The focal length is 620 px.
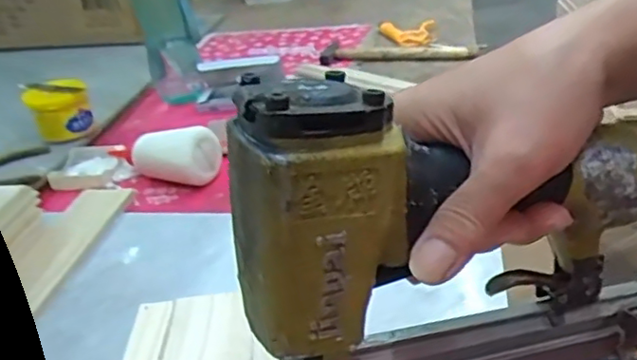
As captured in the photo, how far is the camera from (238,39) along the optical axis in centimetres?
118.1

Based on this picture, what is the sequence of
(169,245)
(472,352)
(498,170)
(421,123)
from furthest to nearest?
(169,245)
(472,352)
(421,123)
(498,170)

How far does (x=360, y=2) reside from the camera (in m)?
1.33

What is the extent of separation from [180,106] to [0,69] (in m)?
0.45

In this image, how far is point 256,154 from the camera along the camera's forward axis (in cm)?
21.1

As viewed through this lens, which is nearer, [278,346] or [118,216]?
[278,346]

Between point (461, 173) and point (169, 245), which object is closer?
point (461, 173)

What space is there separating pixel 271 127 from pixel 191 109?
2.291ft

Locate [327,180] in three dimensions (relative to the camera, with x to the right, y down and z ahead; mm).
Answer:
(3, 0, 214)

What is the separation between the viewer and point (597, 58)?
244 millimetres

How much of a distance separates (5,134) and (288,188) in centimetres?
78.8

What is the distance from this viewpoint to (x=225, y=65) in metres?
0.88

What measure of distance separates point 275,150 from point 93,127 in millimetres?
682

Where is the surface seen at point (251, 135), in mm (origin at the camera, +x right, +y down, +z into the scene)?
(-24, -16, 219)

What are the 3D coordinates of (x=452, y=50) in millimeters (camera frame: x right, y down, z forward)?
(207, -199, 948)

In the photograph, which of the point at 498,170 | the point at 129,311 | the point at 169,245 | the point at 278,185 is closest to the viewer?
the point at 278,185

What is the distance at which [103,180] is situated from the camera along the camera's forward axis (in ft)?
2.40

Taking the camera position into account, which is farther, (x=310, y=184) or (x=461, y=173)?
(x=461, y=173)

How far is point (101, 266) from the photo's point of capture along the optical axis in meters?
0.56

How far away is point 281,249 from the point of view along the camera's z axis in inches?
8.60

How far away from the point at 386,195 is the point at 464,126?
5.2 cm

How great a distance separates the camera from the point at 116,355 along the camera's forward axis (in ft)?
1.50

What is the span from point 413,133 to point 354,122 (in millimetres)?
52
